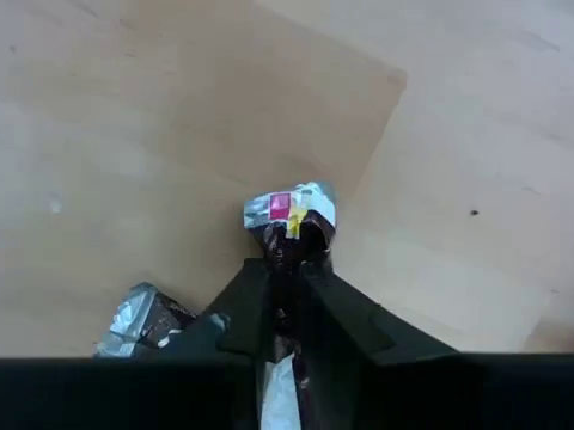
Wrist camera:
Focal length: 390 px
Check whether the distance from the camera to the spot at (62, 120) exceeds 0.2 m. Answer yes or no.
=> no
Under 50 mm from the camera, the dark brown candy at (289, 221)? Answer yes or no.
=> no
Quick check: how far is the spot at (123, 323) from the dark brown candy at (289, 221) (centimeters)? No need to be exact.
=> 6 cm
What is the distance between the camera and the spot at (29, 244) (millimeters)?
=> 103 mm
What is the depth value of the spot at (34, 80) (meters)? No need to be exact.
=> 0.09 m
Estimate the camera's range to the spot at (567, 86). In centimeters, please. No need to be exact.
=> 12 cm
